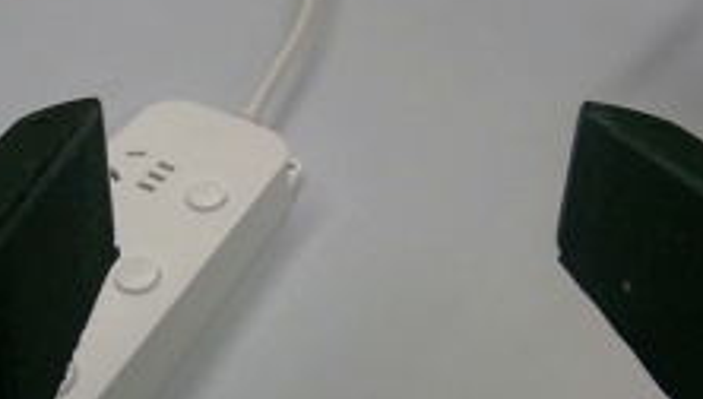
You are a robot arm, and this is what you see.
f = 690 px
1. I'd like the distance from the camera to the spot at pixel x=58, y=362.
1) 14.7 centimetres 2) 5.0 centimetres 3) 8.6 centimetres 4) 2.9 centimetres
3
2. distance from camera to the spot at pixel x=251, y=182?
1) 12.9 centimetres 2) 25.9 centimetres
2
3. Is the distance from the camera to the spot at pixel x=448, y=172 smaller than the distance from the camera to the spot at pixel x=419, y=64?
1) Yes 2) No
1
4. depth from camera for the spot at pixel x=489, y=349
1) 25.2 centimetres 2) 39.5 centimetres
1
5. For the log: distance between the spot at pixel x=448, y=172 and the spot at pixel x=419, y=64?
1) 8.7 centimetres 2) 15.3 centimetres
1
